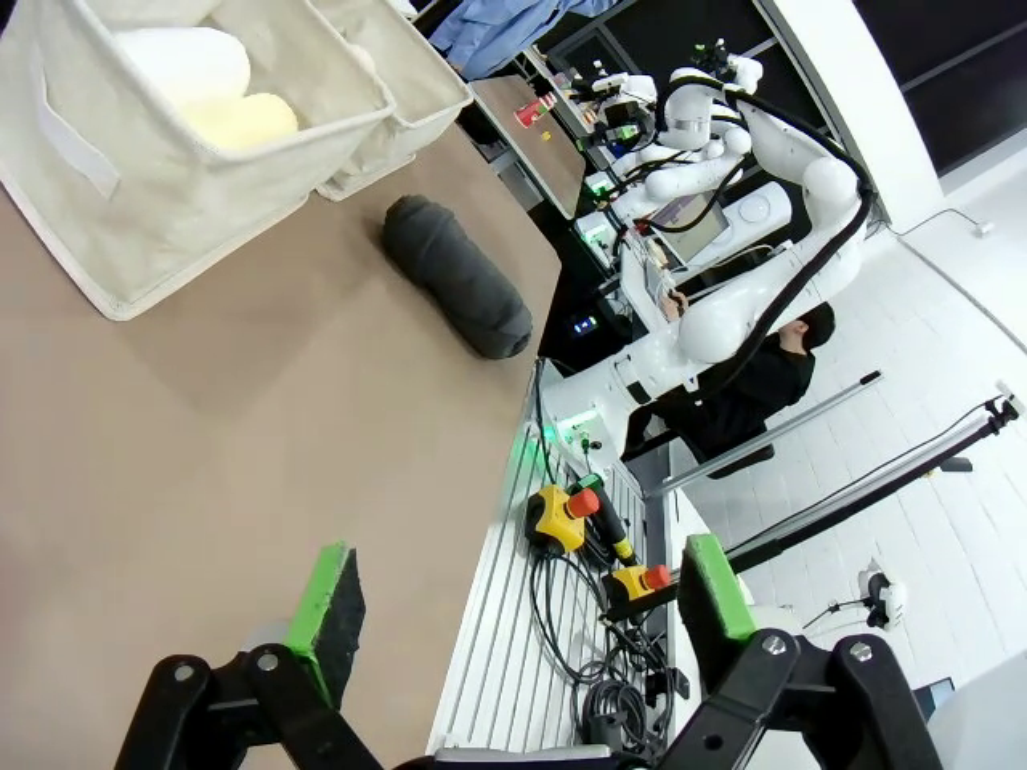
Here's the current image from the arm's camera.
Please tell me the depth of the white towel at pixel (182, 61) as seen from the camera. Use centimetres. 34.5 centimetres or so.
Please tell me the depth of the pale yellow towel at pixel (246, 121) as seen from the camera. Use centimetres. 37.8 centimetres or so.
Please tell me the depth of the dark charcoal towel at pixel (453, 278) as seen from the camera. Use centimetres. 60.2 centimetres or so.
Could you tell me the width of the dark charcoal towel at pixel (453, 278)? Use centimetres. 7.5 centimetres or so.
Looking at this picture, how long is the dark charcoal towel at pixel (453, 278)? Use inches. I'd guess 8.5 inches.
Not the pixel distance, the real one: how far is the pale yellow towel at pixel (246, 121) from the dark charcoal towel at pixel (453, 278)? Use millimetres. It comes to 278 millimetres.
